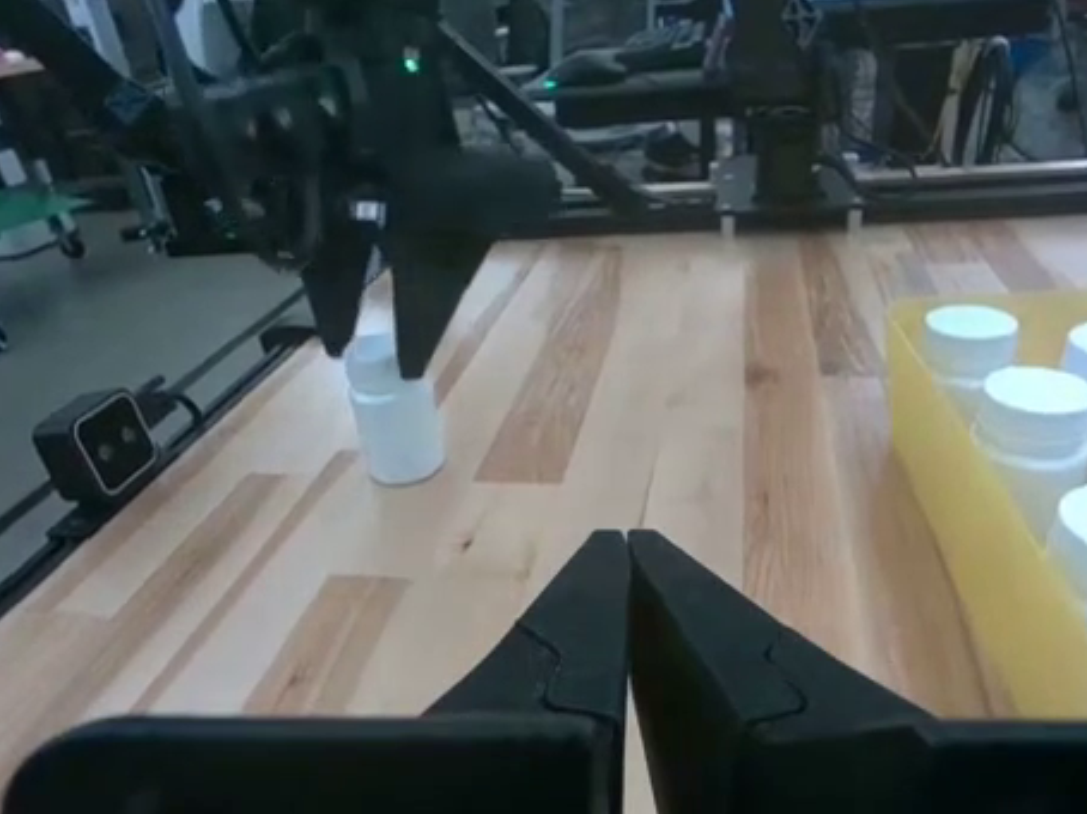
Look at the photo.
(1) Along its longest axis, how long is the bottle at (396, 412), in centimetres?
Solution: ~7.6cm
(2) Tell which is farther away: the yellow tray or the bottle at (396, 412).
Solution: The bottle
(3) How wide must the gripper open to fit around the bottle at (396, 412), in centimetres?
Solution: ~4.0cm
